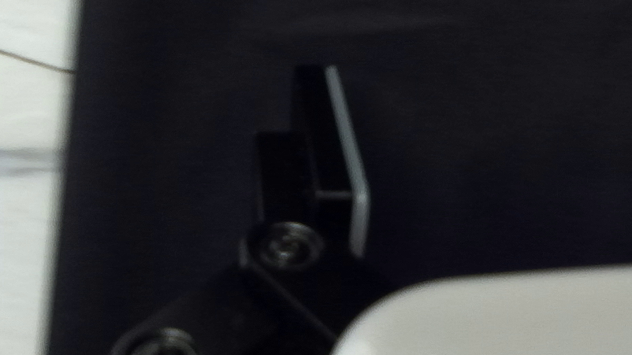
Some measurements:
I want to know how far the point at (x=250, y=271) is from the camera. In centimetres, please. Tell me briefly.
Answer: From the lens, the point at (x=250, y=271) is about 10.7 cm away.
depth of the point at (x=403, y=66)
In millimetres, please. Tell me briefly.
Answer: The distance between the lens and the point at (x=403, y=66) is 171 mm.
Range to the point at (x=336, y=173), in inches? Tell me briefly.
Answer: Seen from the camera, the point at (x=336, y=173) lies at a depth of 4.6 in.
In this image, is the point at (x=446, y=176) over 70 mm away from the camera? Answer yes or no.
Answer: yes
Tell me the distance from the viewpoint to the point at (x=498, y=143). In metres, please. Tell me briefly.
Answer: The estimated depth of the point at (x=498, y=143) from the camera is 0.179 m.
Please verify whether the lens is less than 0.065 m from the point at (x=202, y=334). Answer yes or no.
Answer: no
